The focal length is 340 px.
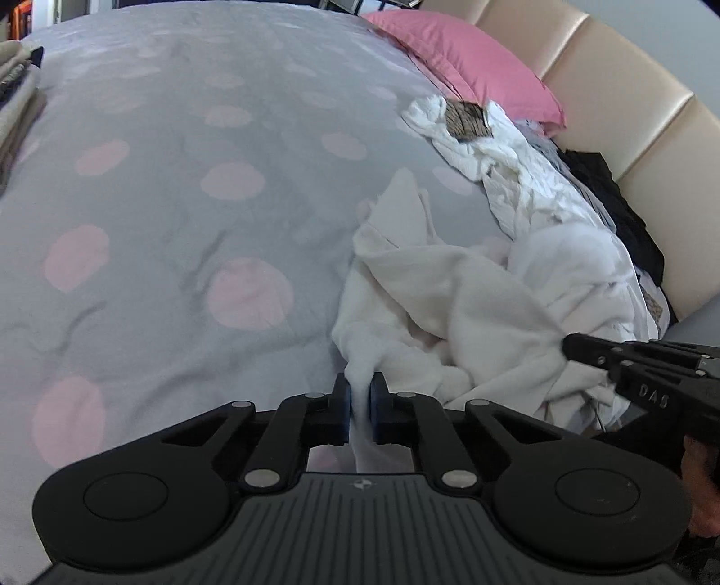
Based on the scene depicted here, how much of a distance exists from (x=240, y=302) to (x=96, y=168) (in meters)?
0.257

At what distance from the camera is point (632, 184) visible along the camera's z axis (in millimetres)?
744

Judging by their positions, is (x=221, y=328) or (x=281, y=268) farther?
(x=281, y=268)

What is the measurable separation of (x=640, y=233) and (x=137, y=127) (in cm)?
112.4

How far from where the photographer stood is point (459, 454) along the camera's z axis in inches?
2.67

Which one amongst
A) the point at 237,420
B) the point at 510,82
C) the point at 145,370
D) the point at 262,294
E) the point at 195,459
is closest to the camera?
the point at 195,459

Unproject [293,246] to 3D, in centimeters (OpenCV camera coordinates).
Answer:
(-6.5, -5.1, 31.2)

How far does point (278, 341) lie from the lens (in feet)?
0.846

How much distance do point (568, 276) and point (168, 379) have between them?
0.467 meters

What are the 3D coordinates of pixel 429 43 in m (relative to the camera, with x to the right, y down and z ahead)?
(0.222, -0.840, 0.847)

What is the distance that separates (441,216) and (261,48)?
615 millimetres

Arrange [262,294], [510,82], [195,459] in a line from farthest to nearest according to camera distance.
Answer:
[510,82] > [262,294] > [195,459]

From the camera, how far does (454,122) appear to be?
560mm

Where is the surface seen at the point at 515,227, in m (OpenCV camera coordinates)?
(0.227, -0.107, 0.454)

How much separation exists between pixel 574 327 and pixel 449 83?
78.1 cm

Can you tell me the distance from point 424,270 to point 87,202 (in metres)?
0.336

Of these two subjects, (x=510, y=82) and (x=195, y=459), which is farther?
(x=510, y=82)

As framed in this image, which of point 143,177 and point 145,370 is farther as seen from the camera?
point 143,177

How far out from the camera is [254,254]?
11.48 inches

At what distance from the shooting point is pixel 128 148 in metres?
0.304

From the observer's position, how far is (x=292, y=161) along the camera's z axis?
386 millimetres

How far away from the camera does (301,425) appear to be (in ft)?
0.272

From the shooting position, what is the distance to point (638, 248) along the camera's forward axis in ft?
2.197
